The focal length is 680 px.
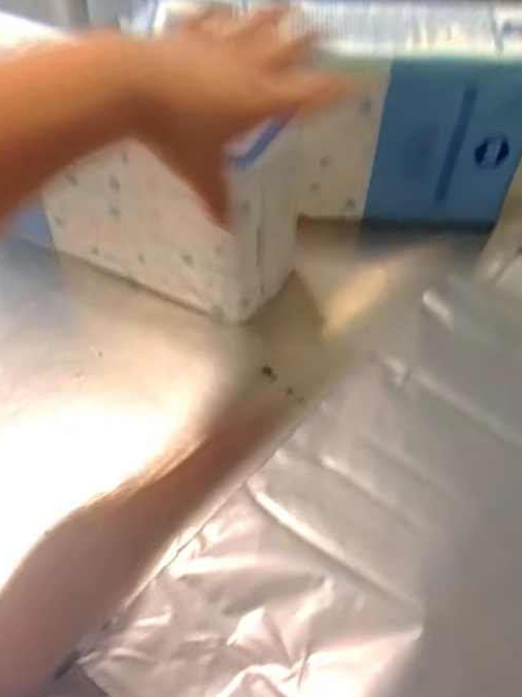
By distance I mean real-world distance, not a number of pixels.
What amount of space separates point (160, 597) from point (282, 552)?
0.274 feet

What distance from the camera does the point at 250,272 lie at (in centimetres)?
53.9

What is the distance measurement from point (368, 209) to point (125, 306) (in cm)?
25.2

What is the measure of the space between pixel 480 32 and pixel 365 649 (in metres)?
0.481

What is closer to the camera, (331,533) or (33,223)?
(331,533)

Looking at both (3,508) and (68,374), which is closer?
(3,508)

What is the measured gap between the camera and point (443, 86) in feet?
1.852

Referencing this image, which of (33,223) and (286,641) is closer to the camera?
(286,641)

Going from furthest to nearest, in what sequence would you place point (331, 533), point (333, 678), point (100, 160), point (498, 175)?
1. point (498, 175)
2. point (100, 160)
3. point (331, 533)
4. point (333, 678)

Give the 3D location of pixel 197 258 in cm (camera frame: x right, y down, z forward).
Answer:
(-5.1, -7.0, 54.6)

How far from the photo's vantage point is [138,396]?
21.51 inches

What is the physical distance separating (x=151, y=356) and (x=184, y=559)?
7.42 inches

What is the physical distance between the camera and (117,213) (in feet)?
1.819

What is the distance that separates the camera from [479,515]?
0.459 m

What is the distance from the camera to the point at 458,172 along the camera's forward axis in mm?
622

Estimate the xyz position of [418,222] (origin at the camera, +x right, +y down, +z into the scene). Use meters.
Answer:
(0.152, -0.122, 0.682)

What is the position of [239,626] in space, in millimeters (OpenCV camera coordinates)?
(-13, 171, 409)

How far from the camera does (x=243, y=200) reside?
0.487 meters

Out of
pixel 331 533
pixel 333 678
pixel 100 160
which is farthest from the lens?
pixel 100 160

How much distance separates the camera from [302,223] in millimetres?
663

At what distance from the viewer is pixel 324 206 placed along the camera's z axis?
65.0cm

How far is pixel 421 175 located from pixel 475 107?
0.266 feet

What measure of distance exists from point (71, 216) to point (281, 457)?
0.285m
